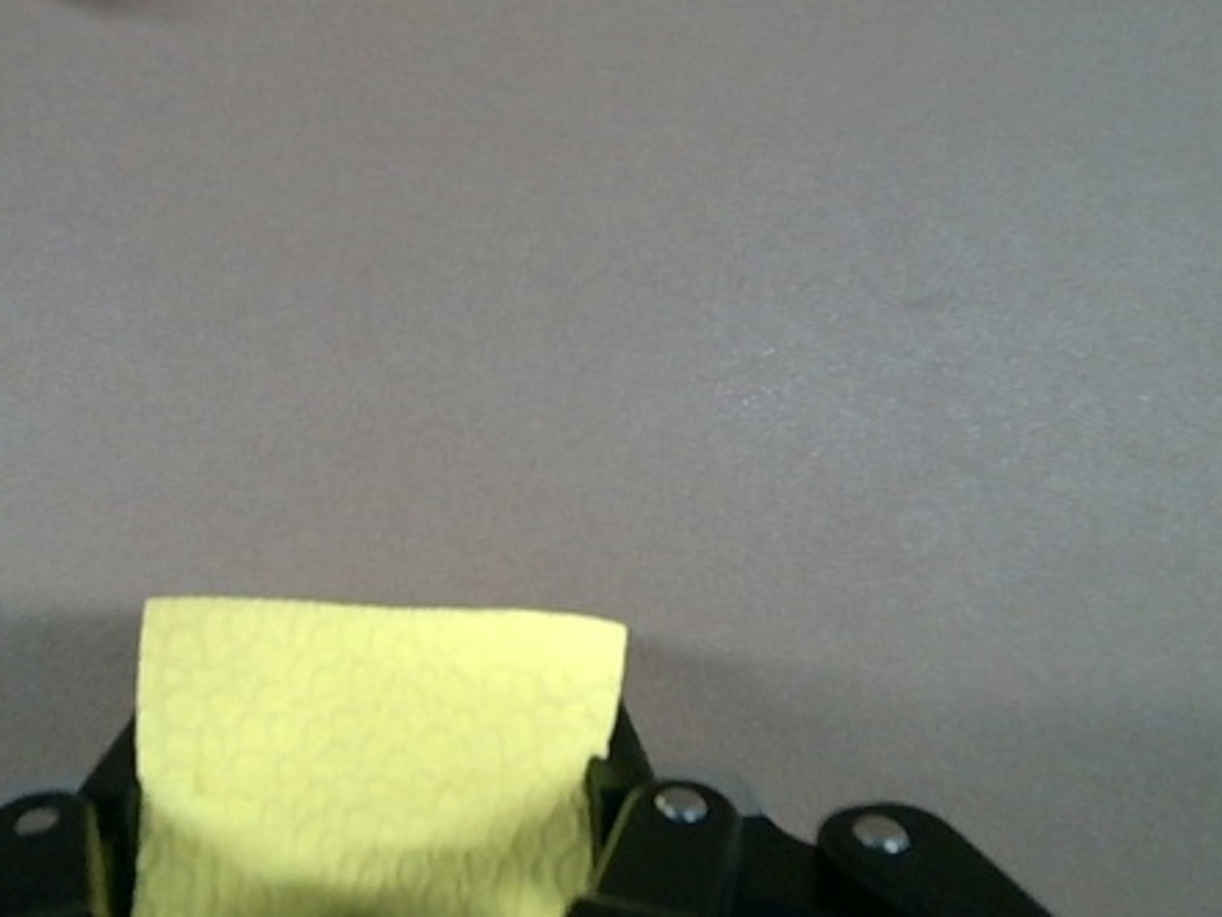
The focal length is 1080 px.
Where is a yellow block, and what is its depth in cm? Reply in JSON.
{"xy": [361, 771], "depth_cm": 12.0}
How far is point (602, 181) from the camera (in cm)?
20.3
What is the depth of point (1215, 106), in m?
0.206
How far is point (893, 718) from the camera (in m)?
0.184
